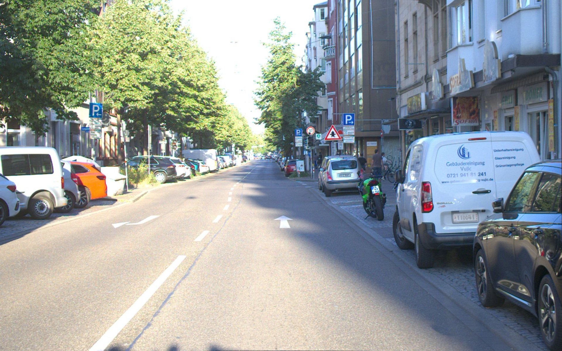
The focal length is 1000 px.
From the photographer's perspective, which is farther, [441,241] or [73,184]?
[73,184]

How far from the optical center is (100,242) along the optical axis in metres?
18.4

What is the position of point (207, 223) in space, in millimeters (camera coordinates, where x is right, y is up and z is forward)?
(-1766, -1243, 24571)

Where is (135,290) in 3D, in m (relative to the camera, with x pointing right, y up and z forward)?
(-1.70, -1.39, 11.83)

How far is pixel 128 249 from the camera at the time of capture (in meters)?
17.1

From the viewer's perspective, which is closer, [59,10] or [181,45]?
[59,10]

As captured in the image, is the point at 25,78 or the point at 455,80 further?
the point at 455,80

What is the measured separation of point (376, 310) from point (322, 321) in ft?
2.74

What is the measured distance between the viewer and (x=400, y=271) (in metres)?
13.8

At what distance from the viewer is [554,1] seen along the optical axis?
22.8 metres

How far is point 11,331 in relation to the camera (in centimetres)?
909

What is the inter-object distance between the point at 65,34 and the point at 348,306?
24387 millimetres

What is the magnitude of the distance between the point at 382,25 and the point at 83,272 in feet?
190

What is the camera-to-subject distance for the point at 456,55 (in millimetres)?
36801

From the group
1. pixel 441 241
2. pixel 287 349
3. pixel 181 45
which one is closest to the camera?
pixel 287 349

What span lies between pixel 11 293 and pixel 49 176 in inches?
542

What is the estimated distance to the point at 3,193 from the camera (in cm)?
2165

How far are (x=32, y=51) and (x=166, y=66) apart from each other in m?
28.8

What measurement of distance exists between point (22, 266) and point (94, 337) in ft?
19.8

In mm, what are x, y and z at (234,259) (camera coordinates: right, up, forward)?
(-698, -1344, 15521)

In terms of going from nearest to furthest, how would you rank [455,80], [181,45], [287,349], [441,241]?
[287,349] → [441,241] → [455,80] → [181,45]

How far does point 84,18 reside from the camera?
32.1m

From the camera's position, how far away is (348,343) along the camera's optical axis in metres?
8.46
